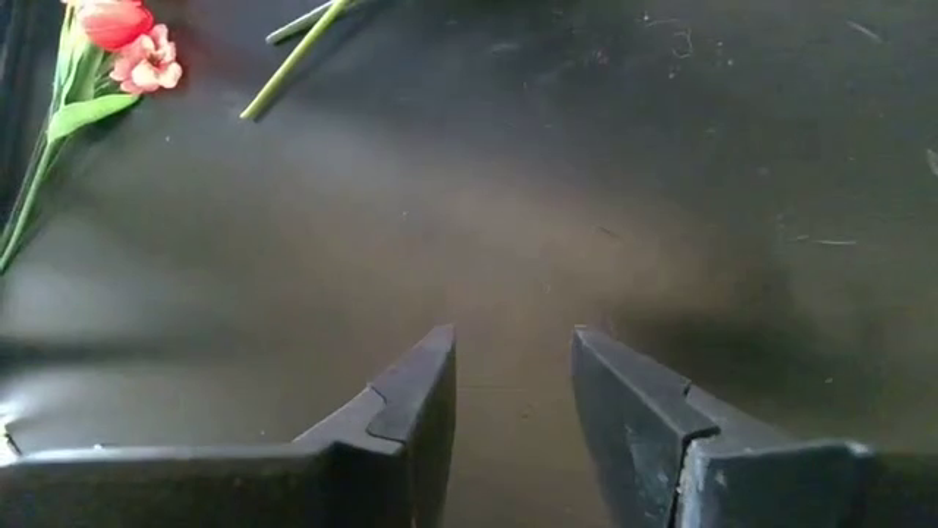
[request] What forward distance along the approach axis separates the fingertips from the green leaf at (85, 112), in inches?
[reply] 10.7 inches
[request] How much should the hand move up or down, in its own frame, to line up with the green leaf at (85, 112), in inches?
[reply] 1.5 inches up
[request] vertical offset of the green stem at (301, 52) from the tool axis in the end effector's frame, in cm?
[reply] 7.4 centimeters up
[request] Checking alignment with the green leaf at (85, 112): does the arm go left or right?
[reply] Left
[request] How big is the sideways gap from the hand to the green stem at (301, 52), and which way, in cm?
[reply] 11.1 centimeters left
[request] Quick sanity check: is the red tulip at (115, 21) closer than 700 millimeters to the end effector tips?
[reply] Yep
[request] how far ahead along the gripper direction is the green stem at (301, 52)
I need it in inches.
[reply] 7.7 inches
